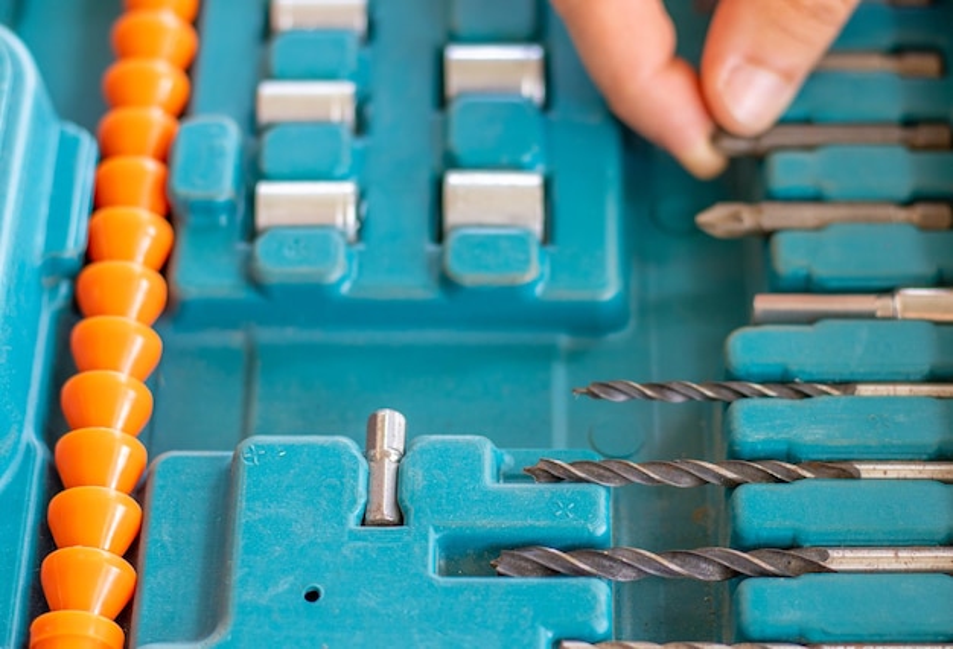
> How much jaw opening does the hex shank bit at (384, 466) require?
0.6cm.
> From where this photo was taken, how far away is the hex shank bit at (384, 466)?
38.1cm.
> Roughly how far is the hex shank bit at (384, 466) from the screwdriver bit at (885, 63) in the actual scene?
14.0cm.
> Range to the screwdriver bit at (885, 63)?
43.5cm.
